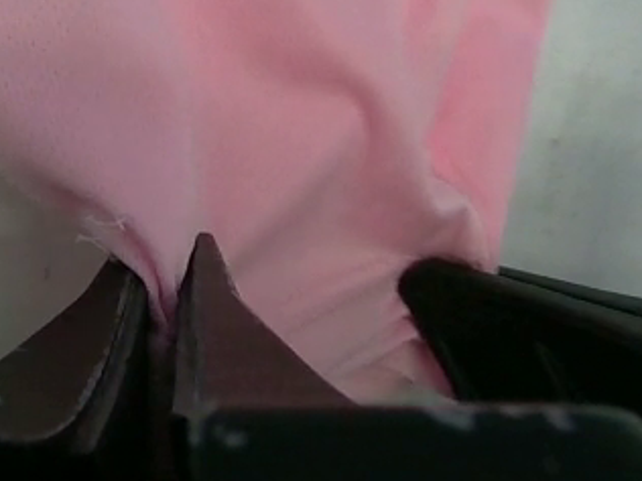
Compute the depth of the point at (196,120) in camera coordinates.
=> 6.4 inches
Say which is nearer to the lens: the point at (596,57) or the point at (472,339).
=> The point at (472,339)
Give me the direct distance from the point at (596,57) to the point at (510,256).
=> 2.5 inches
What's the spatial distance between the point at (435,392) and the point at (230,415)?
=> 7.4 inches
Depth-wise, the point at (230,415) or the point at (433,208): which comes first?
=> The point at (230,415)
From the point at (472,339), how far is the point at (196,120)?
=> 3.3 inches
